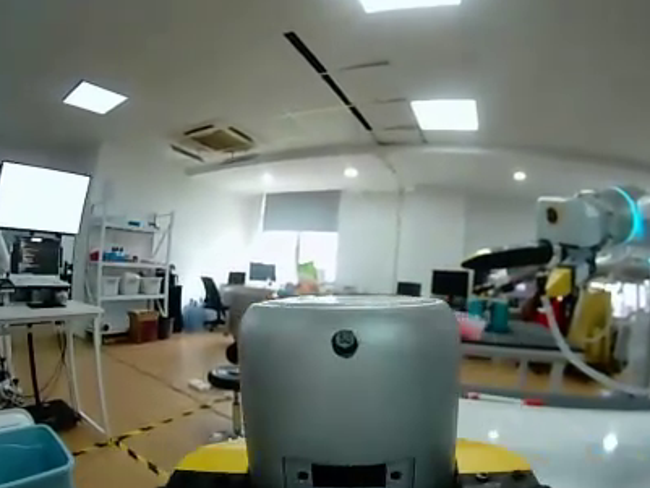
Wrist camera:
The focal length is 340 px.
Check whether the point at [495, 125] lies at a greater depth than the point at [360, 125]. Return a boolean.
Answer: False
Let me know the depth of the point at [556, 64].
Answer: 1.84 m
i need the depth for the point at [449, 59]
Answer: 2.20 m
In the actual world, the point at [334, 276] is how far from the point at [449, 59]?
Answer: 3.48 m
How far into the scene is the point at [637, 352], counting from the camera?
Answer: 1.46 m
Tell me the distance between the camera and the point at [334, 276].
Answer: 5.01 m
